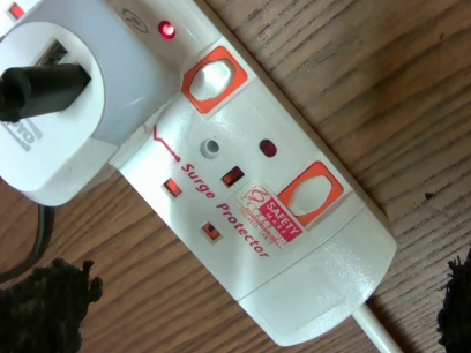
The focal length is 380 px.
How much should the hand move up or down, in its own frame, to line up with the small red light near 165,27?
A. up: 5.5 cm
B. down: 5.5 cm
A
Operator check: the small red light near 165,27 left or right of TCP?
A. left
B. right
A
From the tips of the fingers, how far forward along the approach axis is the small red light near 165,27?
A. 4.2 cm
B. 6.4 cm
B
